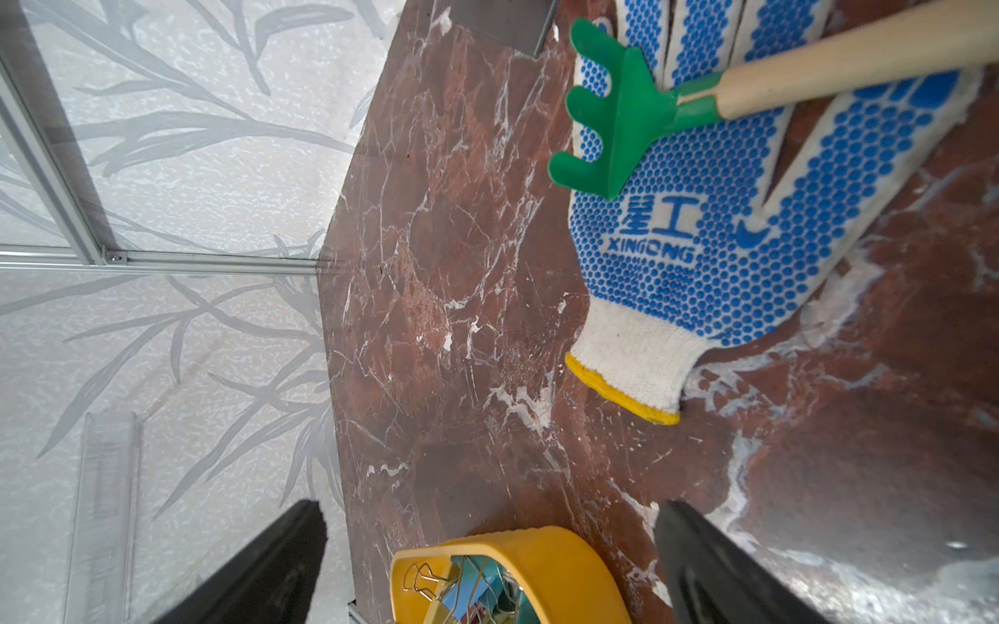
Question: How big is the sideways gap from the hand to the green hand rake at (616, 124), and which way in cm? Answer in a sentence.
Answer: The arm's lateral step to align the jaws with the green hand rake at (616, 124) is 7 cm to the right.

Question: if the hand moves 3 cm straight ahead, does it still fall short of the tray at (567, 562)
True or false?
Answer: True

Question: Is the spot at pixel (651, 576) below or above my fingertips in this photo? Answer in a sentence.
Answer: The spot at pixel (651, 576) appears below the fingertips in the photo.

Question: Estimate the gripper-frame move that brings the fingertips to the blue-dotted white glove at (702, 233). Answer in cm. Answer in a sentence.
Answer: Move the gripper 10 cm to the right, 5 cm up and 10 cm forward.

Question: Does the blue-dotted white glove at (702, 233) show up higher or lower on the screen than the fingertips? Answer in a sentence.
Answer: The blue-dotted white glove at (702, 233) is higher in the picture.

